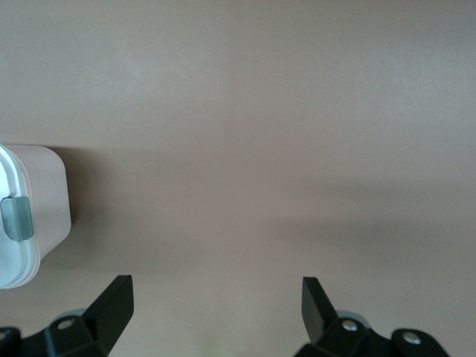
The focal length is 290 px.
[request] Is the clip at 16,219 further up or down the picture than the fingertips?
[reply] up
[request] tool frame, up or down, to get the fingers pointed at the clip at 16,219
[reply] down
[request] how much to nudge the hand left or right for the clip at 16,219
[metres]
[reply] left by 0.310m
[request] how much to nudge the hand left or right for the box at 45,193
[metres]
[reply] left by 0.310m
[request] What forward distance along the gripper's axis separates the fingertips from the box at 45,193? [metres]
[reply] 0.318m
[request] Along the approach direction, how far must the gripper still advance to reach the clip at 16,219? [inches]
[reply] 9.9in
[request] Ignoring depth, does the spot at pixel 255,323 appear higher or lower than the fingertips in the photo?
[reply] lower
